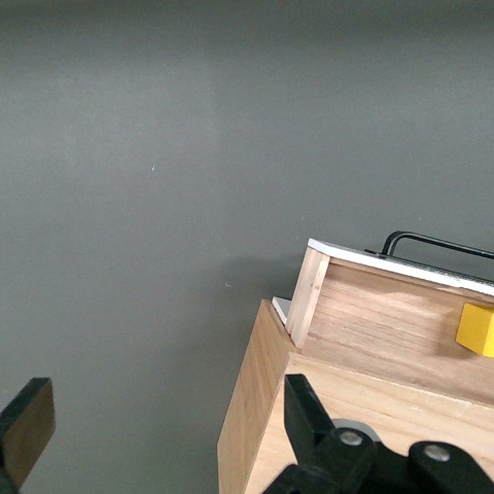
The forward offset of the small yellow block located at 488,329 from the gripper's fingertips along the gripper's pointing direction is 0.265 m.
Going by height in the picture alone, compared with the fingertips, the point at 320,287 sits higher.
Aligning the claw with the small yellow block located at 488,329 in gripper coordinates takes 0.330 m to the right and 0.047 m down.
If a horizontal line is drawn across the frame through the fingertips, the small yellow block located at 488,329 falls above it.
